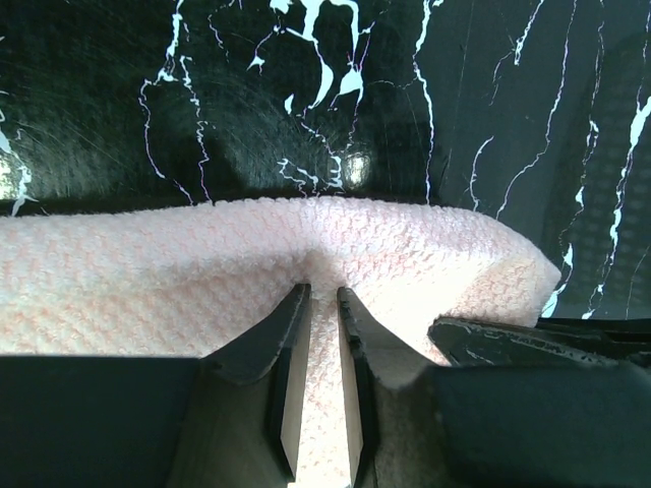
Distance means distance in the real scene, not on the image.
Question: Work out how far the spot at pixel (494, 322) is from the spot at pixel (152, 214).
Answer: approx. 14.3 cm

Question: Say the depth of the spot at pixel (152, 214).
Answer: approx. 12.1 cm

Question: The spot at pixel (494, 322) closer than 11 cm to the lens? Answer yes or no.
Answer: no

